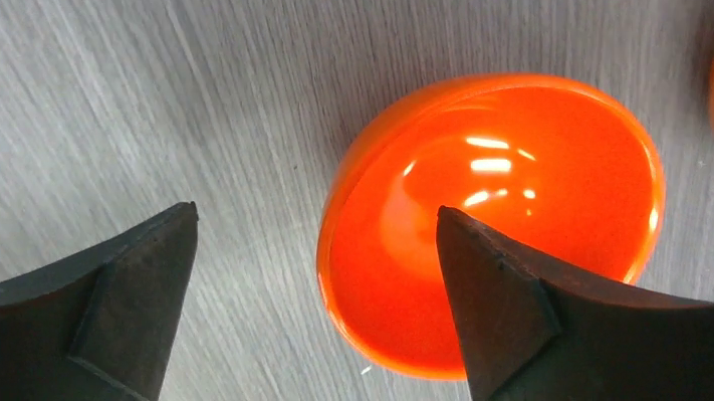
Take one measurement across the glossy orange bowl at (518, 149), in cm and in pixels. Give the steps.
Actual size ≈ 10.6 cm
Opposite edges: (324, 300), (638, 121)
Apparent size = √((638 − 324)² + (300 − 121)²) = 361 px
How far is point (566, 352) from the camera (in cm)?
7.0
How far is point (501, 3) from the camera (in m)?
0.162
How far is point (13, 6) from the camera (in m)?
0.146
